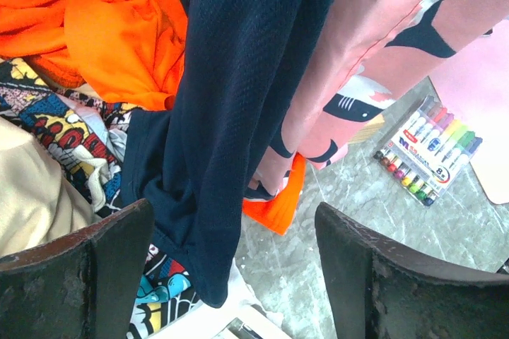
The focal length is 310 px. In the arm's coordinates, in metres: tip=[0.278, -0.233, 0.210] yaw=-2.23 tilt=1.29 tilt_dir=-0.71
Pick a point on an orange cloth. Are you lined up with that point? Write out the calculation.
Orange cloth: at (272, 213)
Spot straight below the gripper: (213, 257)
Error right in the image ≈ 0.063 m
Error up in the image ≈ 0.049 m
Image right, in the arm's axes = (cos(yaw), sin(yaw)) = (cos(-2.23), sin(-2.23)) = (-0.612, -0.790)
Image up, in the arm's axes = (-sin(yaw), cos(yaw)) = (0.790, -0.612)
Move = error right · image right + error up · image up = 0.063 · (-0.612, -0.790) + 0.049 · (0.790, -0.612) = (0.000, -0.080) m
Goal = tip + move = (0.278, -0.233) + (0.000, -0.080) = (0.278, -0.313) m
Length of the move = √(0.000² + (-0.080)²) = 0.080 m
Lined up (within 0.02 m)? 0.080 ≥ 0.02, so no
